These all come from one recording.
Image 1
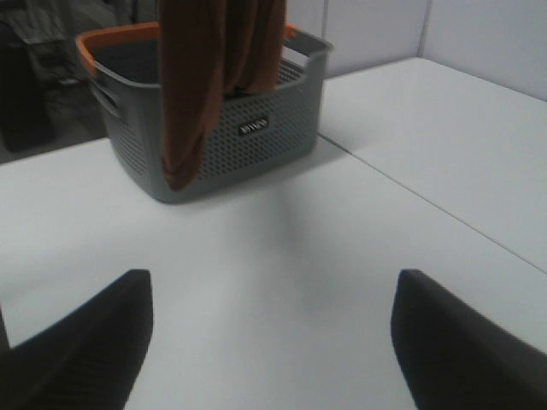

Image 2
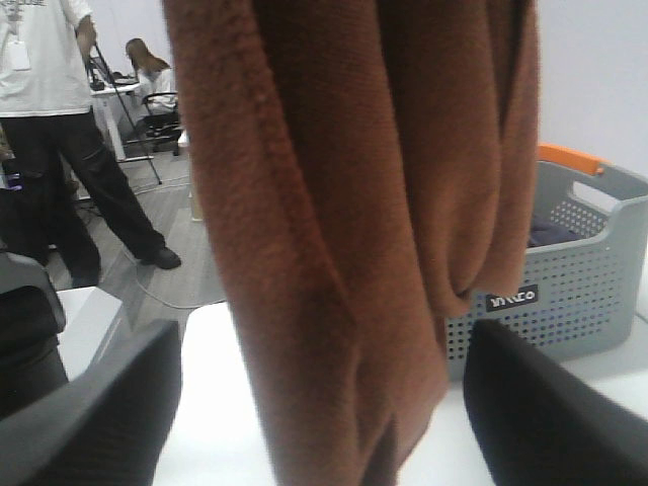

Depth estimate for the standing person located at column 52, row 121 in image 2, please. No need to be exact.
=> Around 2426 mm.
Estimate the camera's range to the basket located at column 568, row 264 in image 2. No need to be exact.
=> Approximately 488 mm.
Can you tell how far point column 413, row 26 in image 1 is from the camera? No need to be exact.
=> The camera is 1089 mm from point column 413, row 26 in image 1.
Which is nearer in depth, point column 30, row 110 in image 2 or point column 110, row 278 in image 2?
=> Point column 30, row 110 in image 2 is nearer.
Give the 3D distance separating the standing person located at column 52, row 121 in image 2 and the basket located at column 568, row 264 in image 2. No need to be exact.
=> Estimated: 2521 mm.
